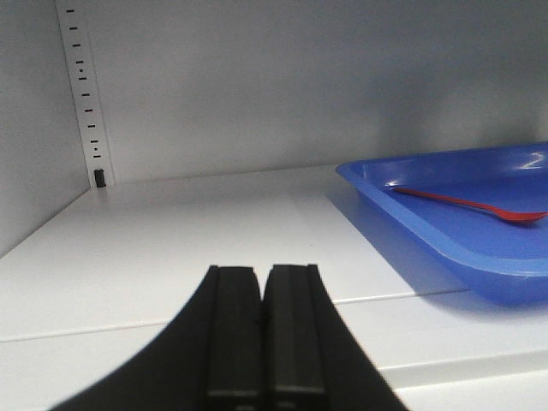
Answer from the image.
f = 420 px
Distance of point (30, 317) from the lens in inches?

9.7 inches

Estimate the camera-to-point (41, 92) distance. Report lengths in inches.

17.6 inches

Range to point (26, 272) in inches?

12.1 inches

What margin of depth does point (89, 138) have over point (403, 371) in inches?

14.3 inches

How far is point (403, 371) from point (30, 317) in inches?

8.1 inches

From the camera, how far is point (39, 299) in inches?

10.5 inches

